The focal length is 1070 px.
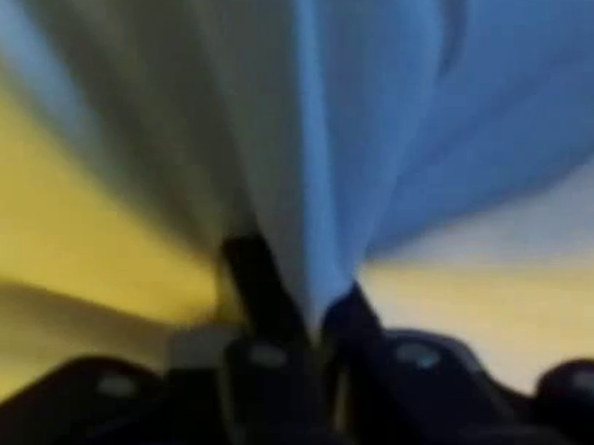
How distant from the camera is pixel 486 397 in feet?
0.412

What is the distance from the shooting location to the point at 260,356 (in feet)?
0.422

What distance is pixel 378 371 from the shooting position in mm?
131

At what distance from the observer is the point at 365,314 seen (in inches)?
5.74
